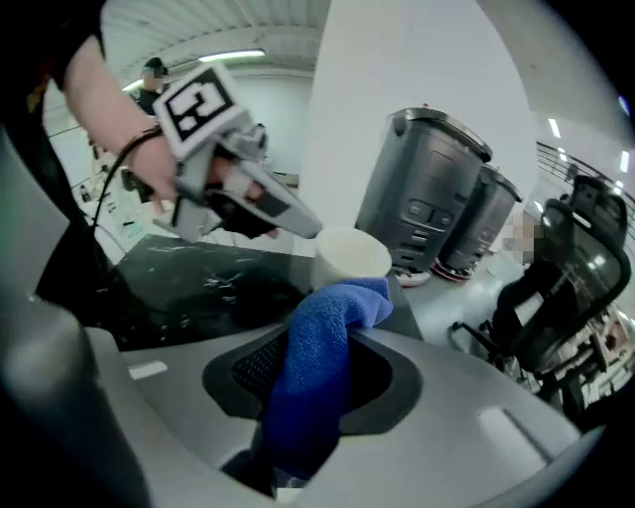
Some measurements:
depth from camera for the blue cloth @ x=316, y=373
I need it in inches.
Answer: 3.2 in or so.
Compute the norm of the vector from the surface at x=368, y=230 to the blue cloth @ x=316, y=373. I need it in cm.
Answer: About 88.7 cm.
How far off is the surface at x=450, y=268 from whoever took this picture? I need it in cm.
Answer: That's 109.8 cm.
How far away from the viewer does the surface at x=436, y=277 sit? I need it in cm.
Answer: Approximately 117.3 cm.
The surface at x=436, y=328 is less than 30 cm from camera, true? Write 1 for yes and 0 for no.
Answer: 0
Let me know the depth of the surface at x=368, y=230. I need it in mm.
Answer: The depth is 884 mm.
